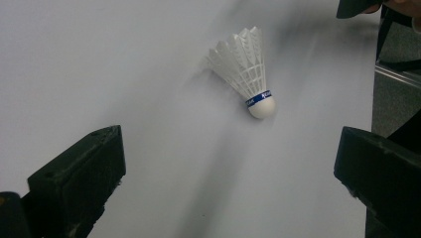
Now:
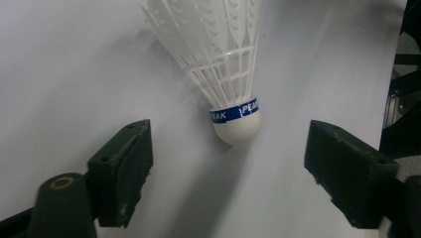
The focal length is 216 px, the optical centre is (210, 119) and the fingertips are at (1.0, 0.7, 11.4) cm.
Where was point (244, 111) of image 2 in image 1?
[263, 96]
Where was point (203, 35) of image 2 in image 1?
[235, 62]
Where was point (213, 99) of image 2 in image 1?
[246, 94]
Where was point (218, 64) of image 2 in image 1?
[245, 75]
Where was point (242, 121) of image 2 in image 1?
[263, 102]
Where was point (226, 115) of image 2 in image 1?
[254, 100]
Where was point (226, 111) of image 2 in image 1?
[253, 98]
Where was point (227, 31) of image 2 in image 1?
[246, 58]
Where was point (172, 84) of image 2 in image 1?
[223, 94]
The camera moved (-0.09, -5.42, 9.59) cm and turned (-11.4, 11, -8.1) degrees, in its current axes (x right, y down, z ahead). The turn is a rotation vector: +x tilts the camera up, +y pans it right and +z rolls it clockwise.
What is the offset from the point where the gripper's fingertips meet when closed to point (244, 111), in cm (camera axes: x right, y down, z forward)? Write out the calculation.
Match in image 1: (263, 96)
Lens distortion: small
Corrected for the turn = (263, 96) rotated by (11.4, -11, 8.1) degrees = (227, 57)
Disparity in y = 57 - 111 = -54 px
Pixels from centre = 57 - 119 = -62 px
Depth = (focal length * move down - pixels from centre * move ahead) / disparity = (216 * (-5.42) - (-62) * 9.59) / (-54) = (-1170.72 - (-594.58)) / (-54) = -576.14 / (-54) = 10.7 cm
Right of the camera = (x - centre x) * depth / focal length = (244 - 210) * 10.7 / 216 = 1.7 cm
Down from the camera = (y - centre y) * depth / focal length = (111 - 119) * 10.7 / 216 = -0.4 cm
Offset = (right, down, depth) - fingertips = (1.7, -0.4, 10.7) - (1.0, 0.7, 11.4) = (0.7, -1.1, -0.7) cm
Between the fingers? maybe
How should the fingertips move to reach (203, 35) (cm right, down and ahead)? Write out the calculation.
Match in image 1: (235, 62)
Lens distortion: small
Corrected for the turn = (235, 62) rotated by (11.4, -11, 8.1) degrees = (205, 15)
Disparity in y = 15 - 35 = -20 px
Pixels from centre = 15 - 119 = -104 px
Depth = (focal length * move down - pixels from centre * move ahead) / disparity = (216 * (-5.42) - (-104) * 9.59) / (-20) = (-1170.72 - (-997.36)) / (-20) = -173.36 / (-20) = 8.7 cm
Right of the camera = (x - centre x) * depth / focal length = (203 - 210) * 8.7 / 216 = -0.3 cm
Down from the camera = (y - centre y) * depth / focal length = (35 - 119) * 8.7 / 216 = -3.4 cm
Offset = (right, down, depth) - fingertips = (-0.3, -3.4, 8.7) - (1.0, 0.7, 11.4) = (-1.3, -4.1, -2.7) cm
Between the fingers? no
